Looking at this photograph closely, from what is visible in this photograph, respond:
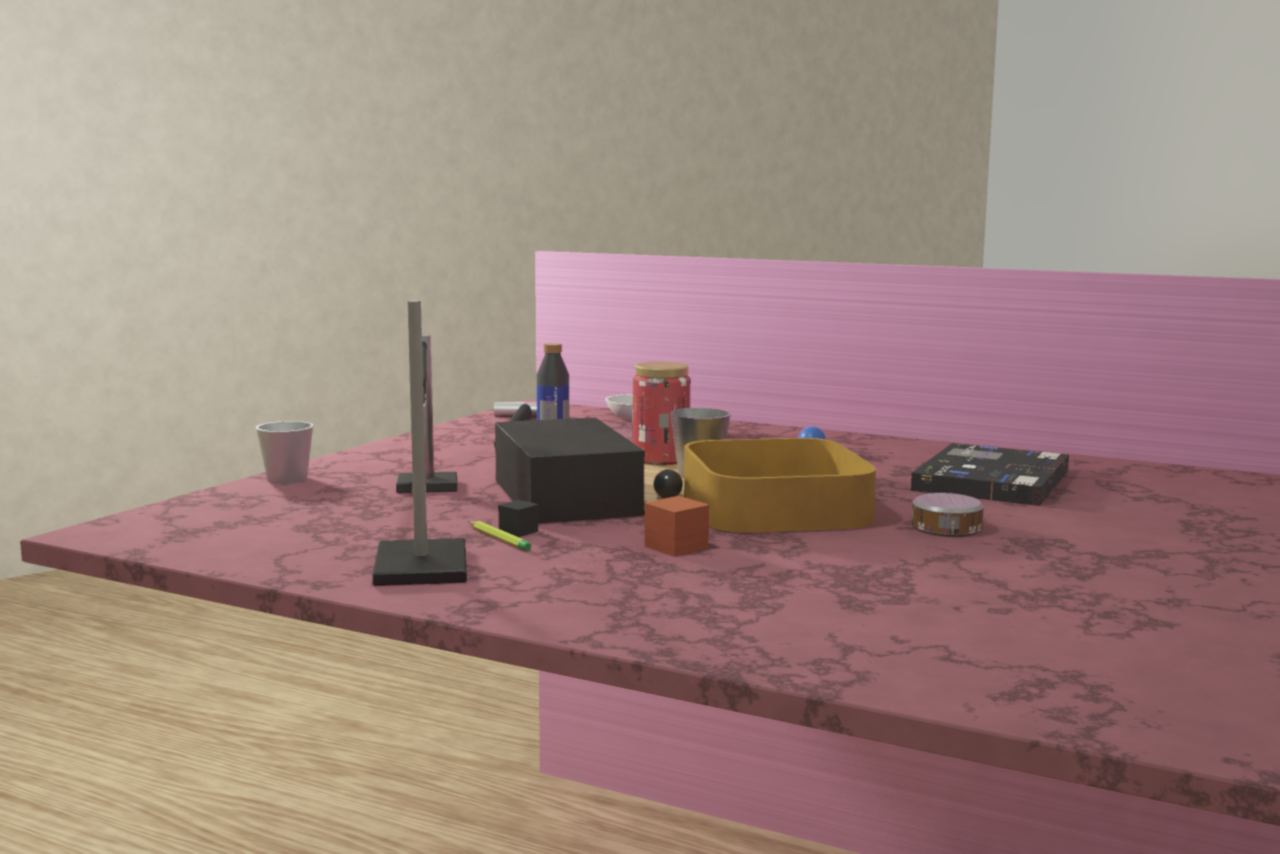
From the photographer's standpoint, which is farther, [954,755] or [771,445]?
[771,445]

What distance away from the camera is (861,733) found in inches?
40.56

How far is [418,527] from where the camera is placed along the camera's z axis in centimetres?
136.8

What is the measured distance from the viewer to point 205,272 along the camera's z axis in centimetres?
413.4

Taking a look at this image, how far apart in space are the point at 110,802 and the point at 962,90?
5281 millimetres

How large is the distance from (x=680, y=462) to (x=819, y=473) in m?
0.196

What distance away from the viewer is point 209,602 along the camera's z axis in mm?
3691

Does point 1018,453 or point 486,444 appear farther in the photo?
point 486,444

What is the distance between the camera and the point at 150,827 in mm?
2414

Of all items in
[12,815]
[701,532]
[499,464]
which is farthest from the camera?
[12,815]

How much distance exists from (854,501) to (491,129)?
3.491 meters

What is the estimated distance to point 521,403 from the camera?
2.252 metres

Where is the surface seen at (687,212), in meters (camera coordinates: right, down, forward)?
(0.201, -0.908, 5.369)

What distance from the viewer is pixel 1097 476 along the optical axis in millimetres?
1838

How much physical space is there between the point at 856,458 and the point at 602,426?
0.347 metres

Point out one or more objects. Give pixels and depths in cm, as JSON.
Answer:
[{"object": "bottle", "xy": [553, 385], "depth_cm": 200.1}, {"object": "jar", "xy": [656, 406], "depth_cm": 185.6}]

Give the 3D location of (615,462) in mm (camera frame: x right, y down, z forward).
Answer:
(-30, 44, 1572)

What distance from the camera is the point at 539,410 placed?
201.8cm
